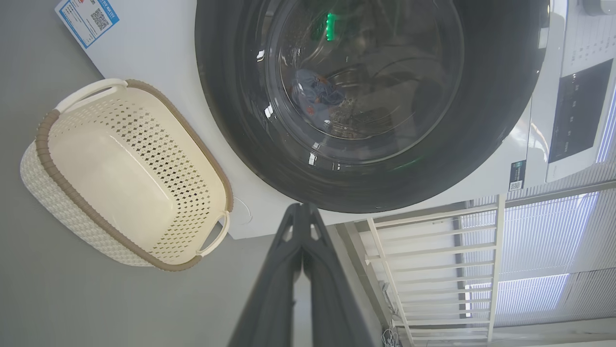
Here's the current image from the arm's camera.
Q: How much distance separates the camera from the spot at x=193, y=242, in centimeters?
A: Around 42.7 cm.
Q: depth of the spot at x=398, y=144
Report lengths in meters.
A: Roughly 0.417 m from the viewpoint.
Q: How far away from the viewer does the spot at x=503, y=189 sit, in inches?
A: Depth: 16.5 in.
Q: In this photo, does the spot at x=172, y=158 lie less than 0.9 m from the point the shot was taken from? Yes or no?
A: yes
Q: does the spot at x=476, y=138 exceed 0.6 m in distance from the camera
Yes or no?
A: no
